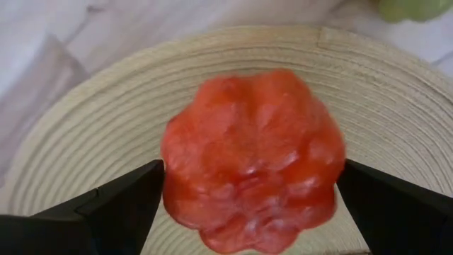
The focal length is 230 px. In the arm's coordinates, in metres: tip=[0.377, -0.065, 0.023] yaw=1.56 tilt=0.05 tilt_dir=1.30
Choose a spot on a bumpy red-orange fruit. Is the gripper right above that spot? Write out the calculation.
Bumpy red-orange fruit: at (253, 159)
Going straight down, the gripper lands at: (249, 169)
Gap right in the image ≈ -0.002 m
Gap up in the image ≈ 0.020 m
Image right, in the arm's axes = (cos(yaw), sin(yaw)) = (cos(1.56), sin(1.56)) = (0.011, 1.000)
Image up, in the arm's axes = (-sin(yaw), cos(yaw)) = (-1.000, 0.011)
Move = gap right × image right + gap up × image up = -0.002 × (0.011, 1.000) + 0.020 × (-1.000, 0.011) = (-0.020, -0.002) m
Goal = tip + move = (0.377, -0.065) + (-0.020, -0.002) = (0.357, -0.067) m
Length of the move = √((-0.020)² + (-0.002)²) = 0.02010 m
Lined up (within 0.02 m)? 0.02010 ≥ 0.02, so no
